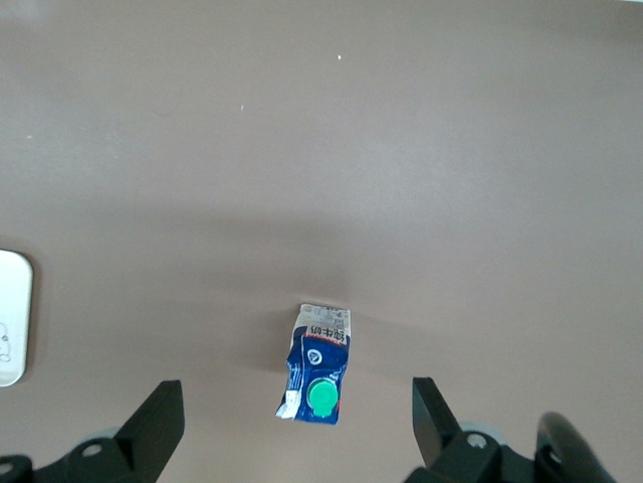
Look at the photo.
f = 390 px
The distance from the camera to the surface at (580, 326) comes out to 58.8 cm.
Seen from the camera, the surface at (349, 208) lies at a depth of 57.9 cm.
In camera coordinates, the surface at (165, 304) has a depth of 60.5 cm.
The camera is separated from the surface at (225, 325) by 60.6 cm.
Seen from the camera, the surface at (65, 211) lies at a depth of 59.3 cm.
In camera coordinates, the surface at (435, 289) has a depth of 58.9 cm.
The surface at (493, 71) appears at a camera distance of 55.0 cm.
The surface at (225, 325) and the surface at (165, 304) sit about 10.0 cm from each other.
